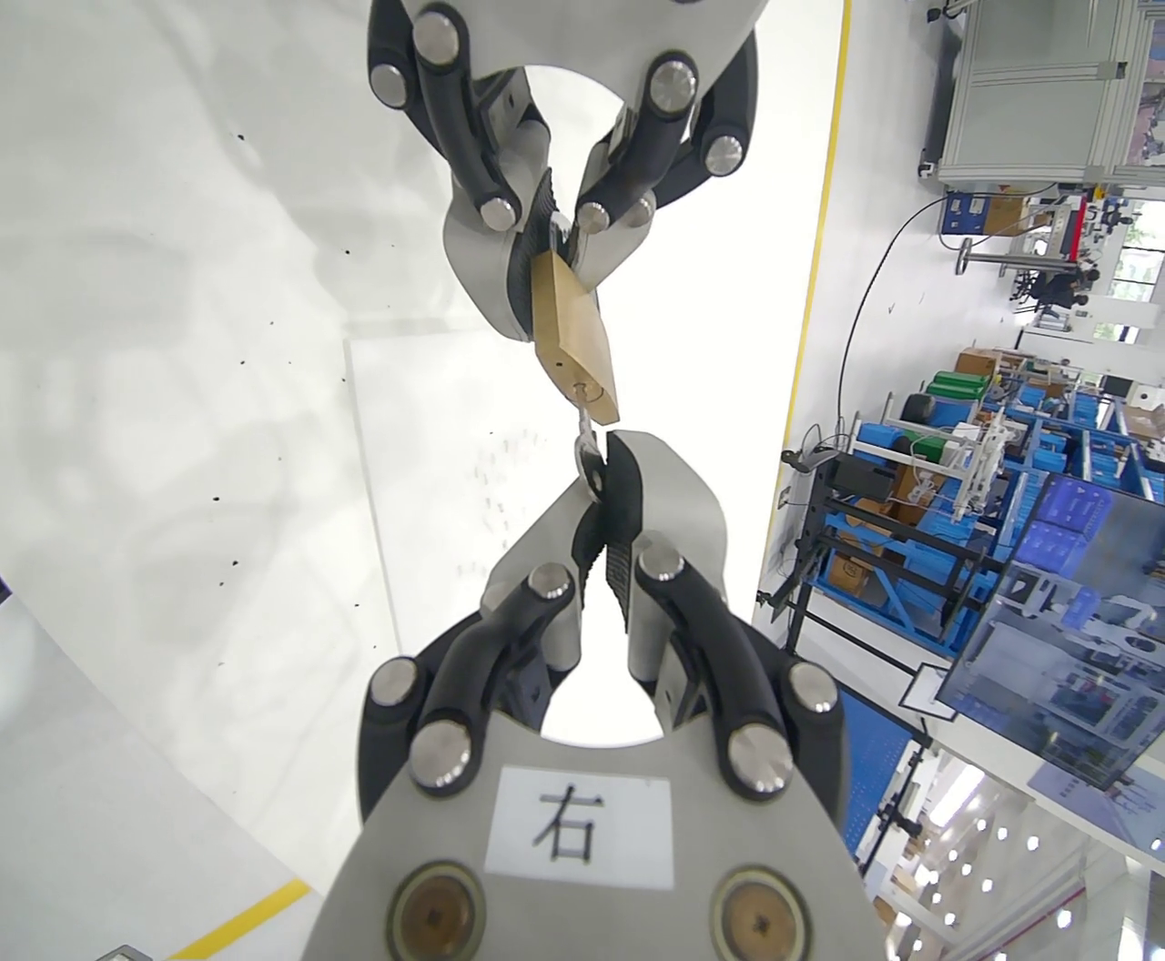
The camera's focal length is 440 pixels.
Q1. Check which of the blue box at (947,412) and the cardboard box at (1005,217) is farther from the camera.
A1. the blue box

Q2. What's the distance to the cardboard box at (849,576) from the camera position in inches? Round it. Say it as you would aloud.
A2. one hundred twenty inches

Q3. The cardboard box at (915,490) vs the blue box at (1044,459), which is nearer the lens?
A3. the cardboard box

